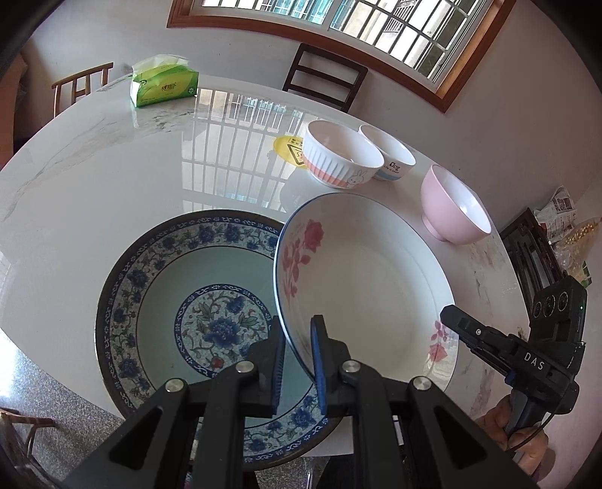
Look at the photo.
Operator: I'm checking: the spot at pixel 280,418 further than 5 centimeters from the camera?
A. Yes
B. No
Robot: A
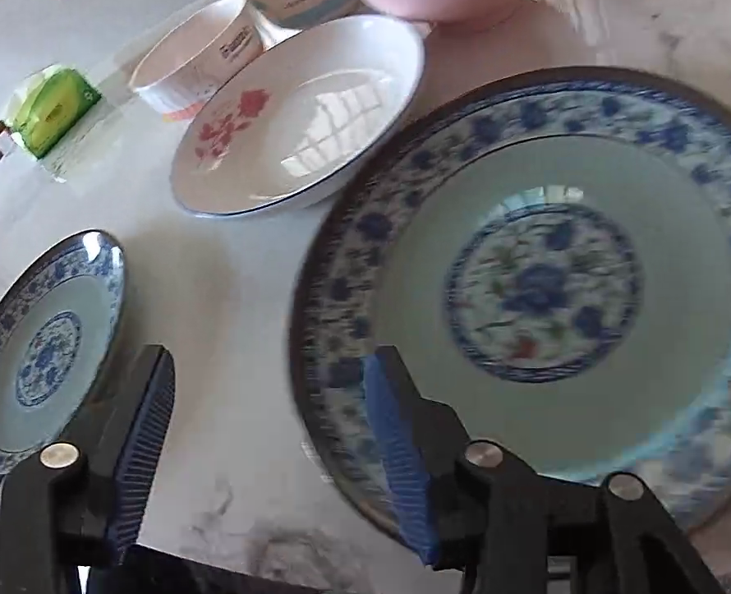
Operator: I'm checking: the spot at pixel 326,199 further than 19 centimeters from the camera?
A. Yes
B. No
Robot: A
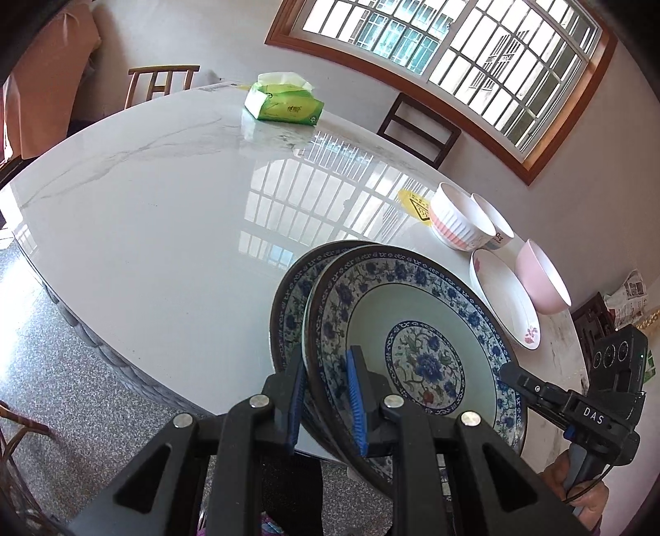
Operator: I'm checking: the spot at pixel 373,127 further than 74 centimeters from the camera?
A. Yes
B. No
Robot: A
